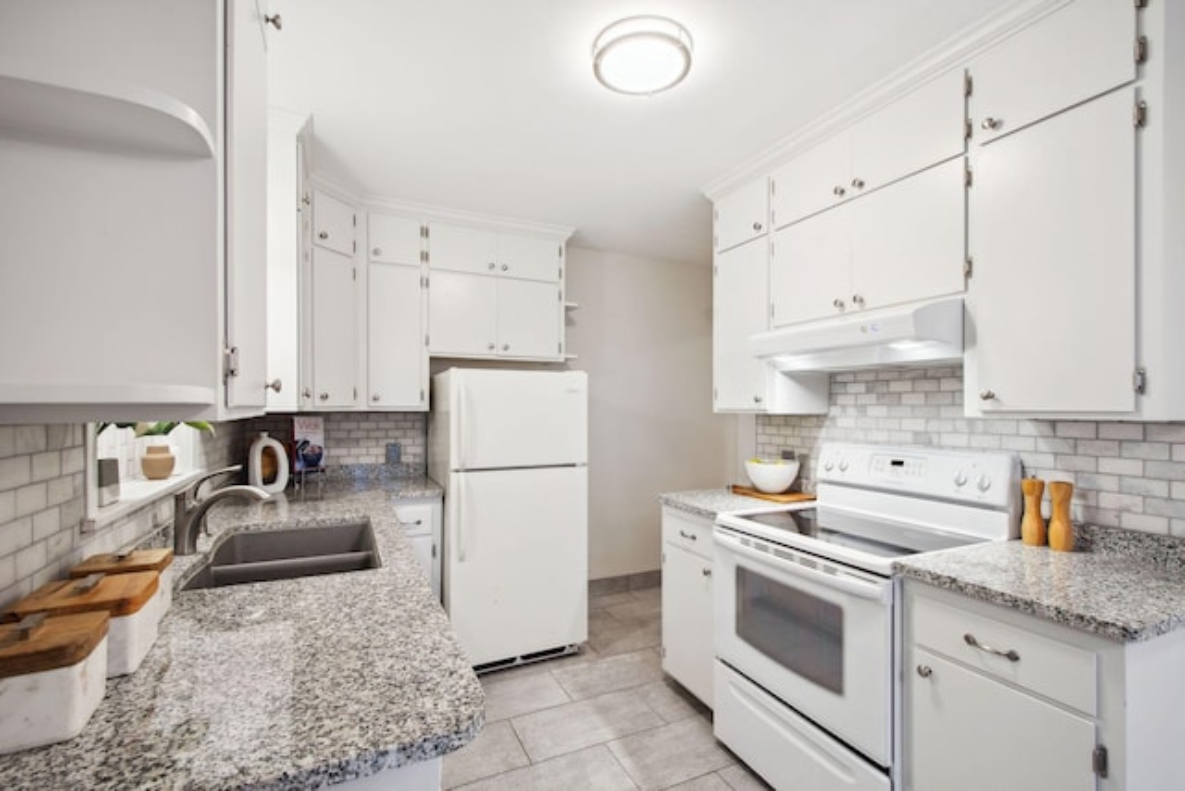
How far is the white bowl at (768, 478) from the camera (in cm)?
256.2
